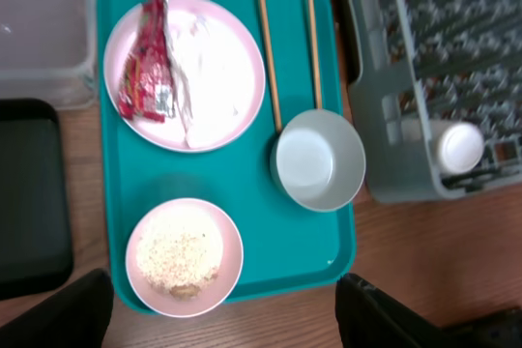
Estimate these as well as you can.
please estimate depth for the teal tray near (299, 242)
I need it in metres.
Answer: about 0.404 m
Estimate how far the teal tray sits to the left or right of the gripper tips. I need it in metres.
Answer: right: 0.093 m
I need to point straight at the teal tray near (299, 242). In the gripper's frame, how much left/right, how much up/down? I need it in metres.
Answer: right: 0.093 m, then down: 0.183 m
